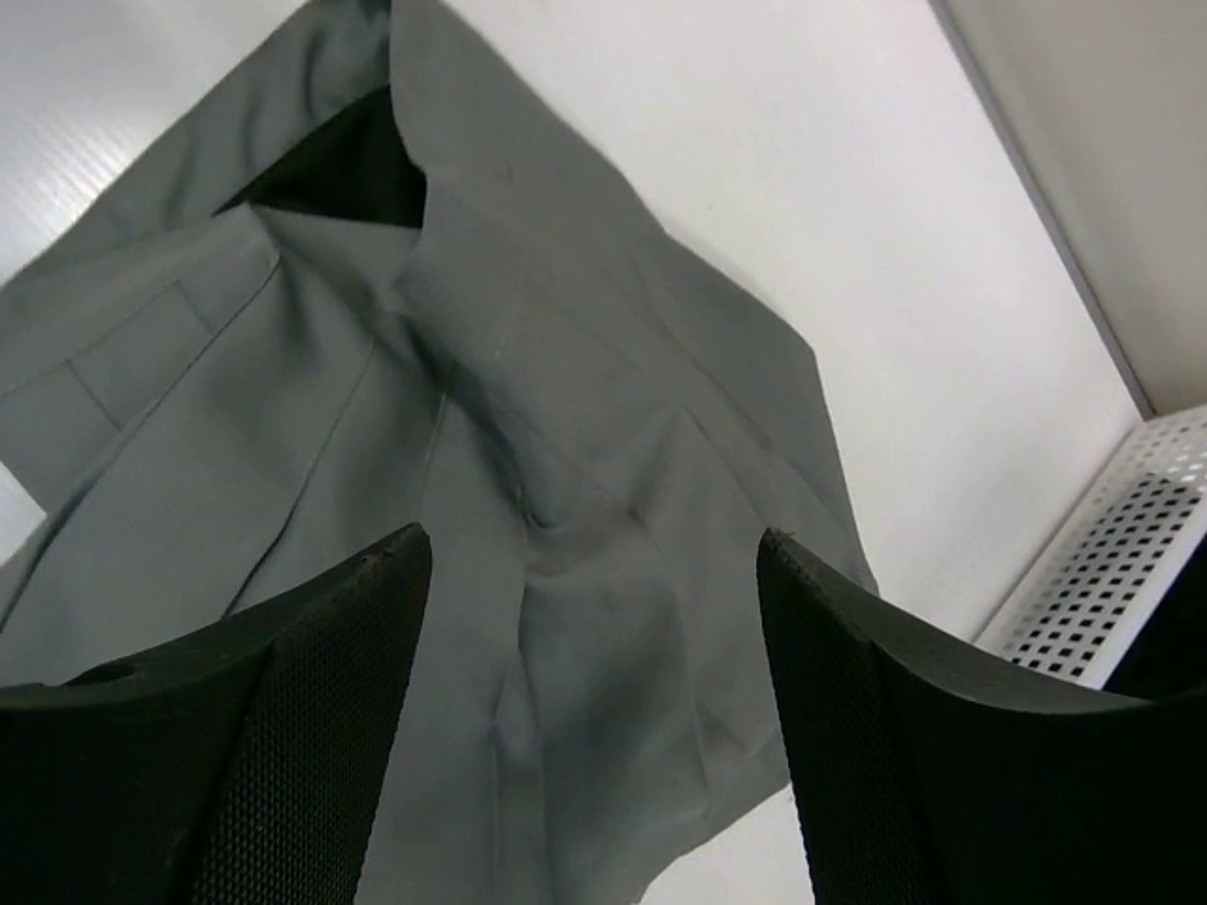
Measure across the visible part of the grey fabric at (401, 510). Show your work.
True size ≈ 38.9 cm
Opposite edges: (89, 217), (731, 820)
Apparent size = √((731 - 89)² + (820 - 217)²) = 881 px
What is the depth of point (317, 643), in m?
0.094
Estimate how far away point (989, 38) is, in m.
0.450
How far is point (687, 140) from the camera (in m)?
0.369
